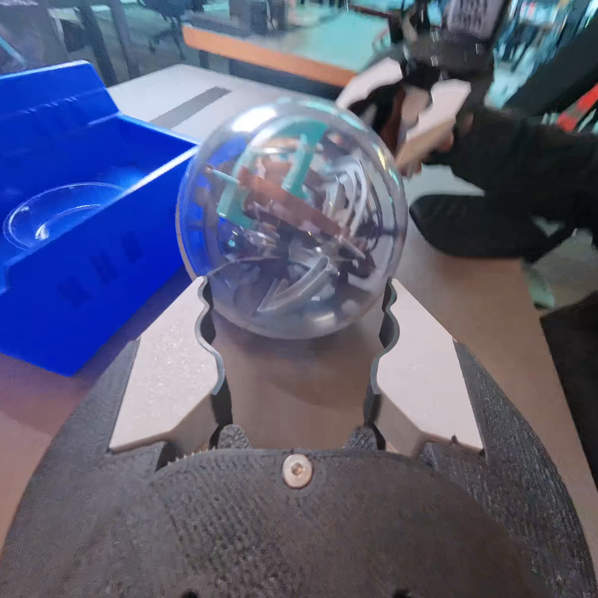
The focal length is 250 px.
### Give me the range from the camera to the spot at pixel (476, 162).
31.8 cm

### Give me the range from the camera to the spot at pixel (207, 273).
14.3 cm

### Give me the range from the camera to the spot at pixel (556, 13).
403.5 cm

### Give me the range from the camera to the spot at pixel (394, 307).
10.4 cm

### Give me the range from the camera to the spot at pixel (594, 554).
16.1 cm

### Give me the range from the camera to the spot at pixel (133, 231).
17.6 cm

